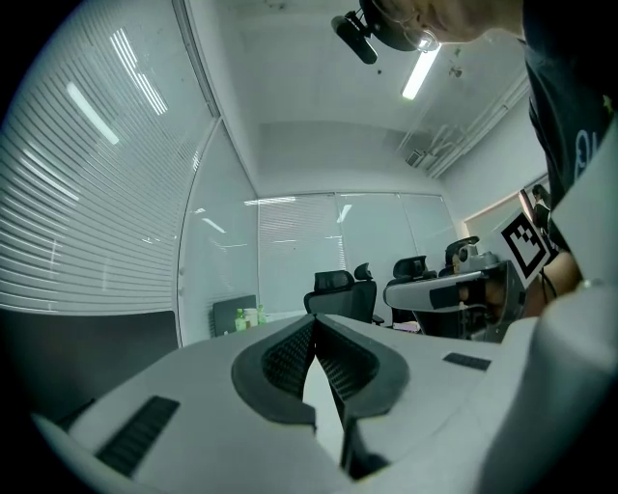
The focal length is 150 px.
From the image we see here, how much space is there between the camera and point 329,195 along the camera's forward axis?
7.166 ft

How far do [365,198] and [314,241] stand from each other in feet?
3.682

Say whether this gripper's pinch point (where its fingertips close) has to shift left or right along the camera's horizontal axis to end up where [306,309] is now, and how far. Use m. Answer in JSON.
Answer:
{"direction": "left", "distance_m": 0.050}

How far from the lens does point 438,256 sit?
81.40 inches

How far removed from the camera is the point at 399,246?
204.4 centimetres

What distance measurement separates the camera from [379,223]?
2119 millimetres

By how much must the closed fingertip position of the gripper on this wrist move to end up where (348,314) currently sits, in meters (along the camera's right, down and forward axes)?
(0.282, 0.520, 0.991)

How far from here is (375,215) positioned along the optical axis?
2.149m

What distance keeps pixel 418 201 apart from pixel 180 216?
10.634 ft

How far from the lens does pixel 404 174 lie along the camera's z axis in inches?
95.01

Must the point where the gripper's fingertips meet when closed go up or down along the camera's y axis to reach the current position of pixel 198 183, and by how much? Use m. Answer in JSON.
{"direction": "up", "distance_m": 0.408}

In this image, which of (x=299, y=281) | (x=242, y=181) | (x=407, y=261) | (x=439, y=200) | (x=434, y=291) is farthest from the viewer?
(x=439, y=200)

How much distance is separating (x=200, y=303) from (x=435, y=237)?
3.224 metres

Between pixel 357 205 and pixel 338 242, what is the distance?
708 mm

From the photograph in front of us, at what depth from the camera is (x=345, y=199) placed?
218.1 centimetres

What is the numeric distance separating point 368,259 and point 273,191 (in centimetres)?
168.4

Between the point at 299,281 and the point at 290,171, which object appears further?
the point at 290,171

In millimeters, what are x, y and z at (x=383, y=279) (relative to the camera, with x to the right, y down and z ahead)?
(1001, 499, 1895)

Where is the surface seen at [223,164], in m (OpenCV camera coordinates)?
(-0.728, -0.653, 0.999)

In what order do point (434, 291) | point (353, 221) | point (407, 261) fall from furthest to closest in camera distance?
point (353, 221)
point (407, 261)
point (434, 291)

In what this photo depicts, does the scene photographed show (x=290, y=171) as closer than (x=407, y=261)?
No

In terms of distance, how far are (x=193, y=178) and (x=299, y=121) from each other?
242.3 cm

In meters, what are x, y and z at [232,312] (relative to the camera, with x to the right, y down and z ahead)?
(-0.569, 0.486, 0.903)

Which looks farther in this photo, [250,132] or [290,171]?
[290,171]

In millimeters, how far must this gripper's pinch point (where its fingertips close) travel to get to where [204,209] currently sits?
972

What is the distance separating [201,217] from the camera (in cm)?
73.1

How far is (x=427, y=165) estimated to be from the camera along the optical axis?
2.484m
